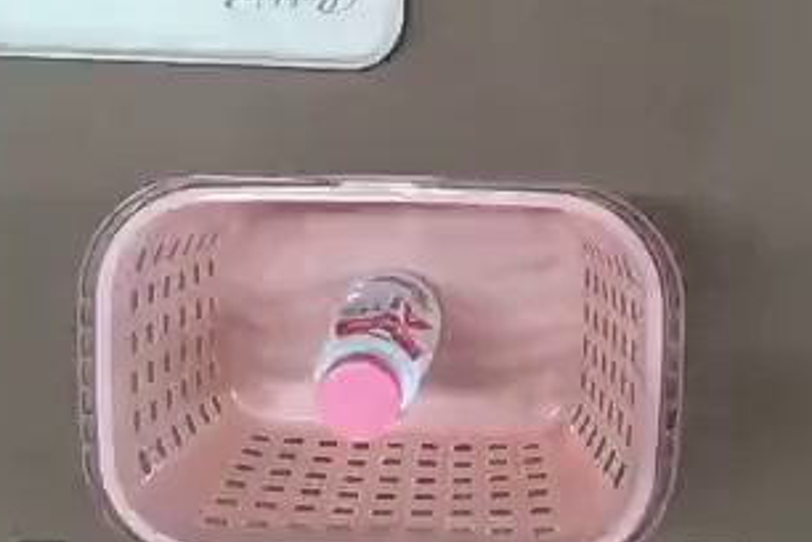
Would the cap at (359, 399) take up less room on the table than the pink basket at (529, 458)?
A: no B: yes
B: yes
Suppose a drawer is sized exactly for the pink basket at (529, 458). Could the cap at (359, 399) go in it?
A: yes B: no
A: yes
